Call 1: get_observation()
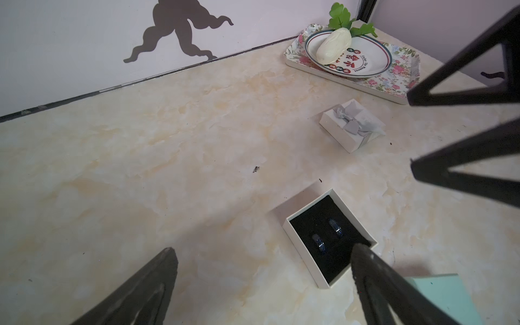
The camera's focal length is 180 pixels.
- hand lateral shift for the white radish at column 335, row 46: Right 0.16 m
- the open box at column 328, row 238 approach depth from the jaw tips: 0.08 m
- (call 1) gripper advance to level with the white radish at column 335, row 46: 0.39 m
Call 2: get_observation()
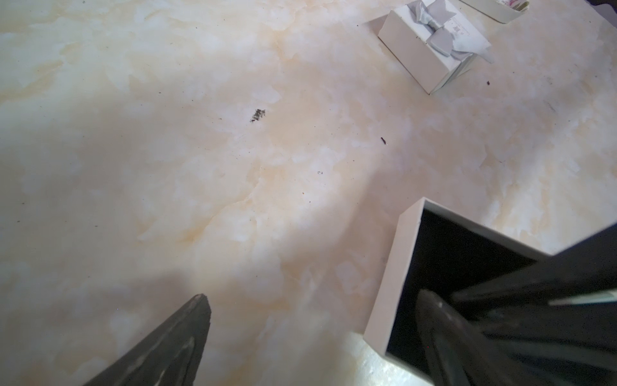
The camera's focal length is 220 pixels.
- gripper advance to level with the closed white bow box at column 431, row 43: 0.15 m
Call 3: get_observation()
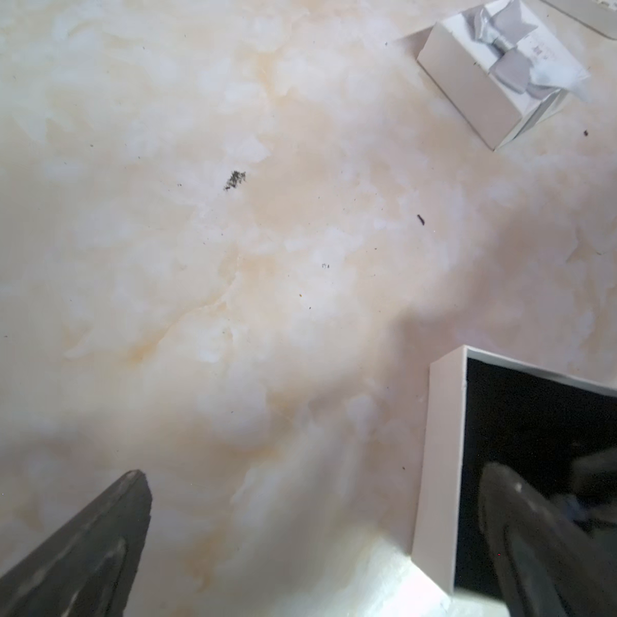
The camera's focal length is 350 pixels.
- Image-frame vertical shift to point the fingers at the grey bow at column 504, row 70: Up
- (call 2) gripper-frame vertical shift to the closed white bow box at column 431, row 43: Up 0.11 m
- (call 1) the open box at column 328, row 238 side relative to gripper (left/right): Right
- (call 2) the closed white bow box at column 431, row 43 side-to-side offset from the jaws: Right 0.10 m
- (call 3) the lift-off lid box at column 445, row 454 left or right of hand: Right
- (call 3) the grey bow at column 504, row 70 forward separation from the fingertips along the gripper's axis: 0.17 m
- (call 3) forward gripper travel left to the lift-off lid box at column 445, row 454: 0.03 m
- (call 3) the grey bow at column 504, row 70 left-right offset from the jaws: Right 0.11 m
